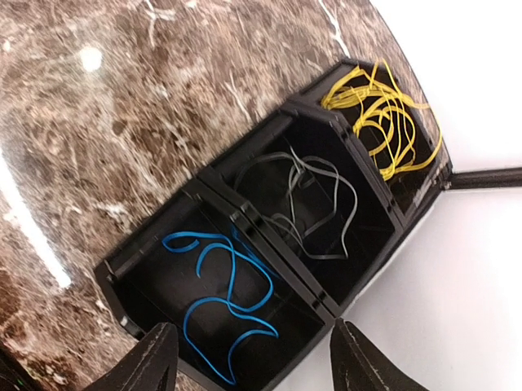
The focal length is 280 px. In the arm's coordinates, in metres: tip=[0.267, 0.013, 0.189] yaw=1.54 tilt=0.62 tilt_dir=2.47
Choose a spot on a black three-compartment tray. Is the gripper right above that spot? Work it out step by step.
Black three-compartment tray: pixel (122, 278)
Going straight down, the gripper lands at: (181, 257)
Error right in the picture ≈ -0.054 m
Error up in the picture ≈ -0.009 m
Picture right, in the arm's axes = (cos(yaw), sin(yaw)) = (cos(1.54), sin(1.54)) = (0.031, 1.000)
Picture up, in the arm's axes = (-sin(yaw), cos(yaw)) = (-1.000, 0.031)
Move = error right × picture right + error up × picture up = -0.054 × (0.031, 1.000) + (-0.009) × (-1.000, 0.031) = (0.007, -0.054) m
Target = tip + move = (0.267, 0.013) + (0.007, -0.054) = (0.274, -0.041) m
Length of the move = √(0.007² + (-0.054)²) = 0.054 m
Lined up (within 0.02 m)? 0.054 ≥ 0.02, so no
